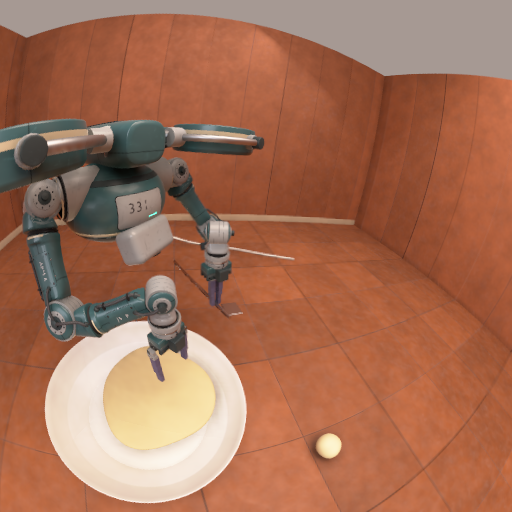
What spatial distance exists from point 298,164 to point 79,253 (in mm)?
1973

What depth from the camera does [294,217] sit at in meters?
2.327

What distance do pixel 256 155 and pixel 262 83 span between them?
2.152ft

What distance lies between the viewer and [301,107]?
5.823 ft

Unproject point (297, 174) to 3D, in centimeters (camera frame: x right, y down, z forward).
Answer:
(39.5, -77.5, 210.1)

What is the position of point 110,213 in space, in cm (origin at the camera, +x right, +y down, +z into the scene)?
(-29.8, -8.7, 40.8)

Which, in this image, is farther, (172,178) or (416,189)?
(416,189)

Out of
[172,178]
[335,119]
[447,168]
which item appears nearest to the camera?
[172,178]

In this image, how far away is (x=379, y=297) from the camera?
51.98 inches

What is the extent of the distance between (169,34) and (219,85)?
64.6 cm

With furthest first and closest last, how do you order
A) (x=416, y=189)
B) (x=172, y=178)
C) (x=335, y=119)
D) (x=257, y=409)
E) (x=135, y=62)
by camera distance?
(x=335, y=119)
(x=416, y=189)
(x=135, y=62)
(x=257, y=409)
(x=172, y=178)

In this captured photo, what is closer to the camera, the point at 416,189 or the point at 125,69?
the point at 125,69

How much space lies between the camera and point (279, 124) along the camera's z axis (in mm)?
1811

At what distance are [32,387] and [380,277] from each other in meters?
2.073

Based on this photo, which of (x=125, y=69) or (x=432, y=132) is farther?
(x=432, y=132)

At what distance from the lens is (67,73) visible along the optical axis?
39.54 inches

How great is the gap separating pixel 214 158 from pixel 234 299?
4.097 ft

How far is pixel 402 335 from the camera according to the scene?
40.20 inches

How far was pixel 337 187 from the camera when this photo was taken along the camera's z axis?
2299 mm

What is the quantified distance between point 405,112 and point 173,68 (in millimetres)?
2142

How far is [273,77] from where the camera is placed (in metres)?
1.573

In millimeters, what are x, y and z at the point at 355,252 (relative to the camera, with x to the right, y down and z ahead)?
(860, -30, 1889)

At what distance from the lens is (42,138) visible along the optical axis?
0.139 m
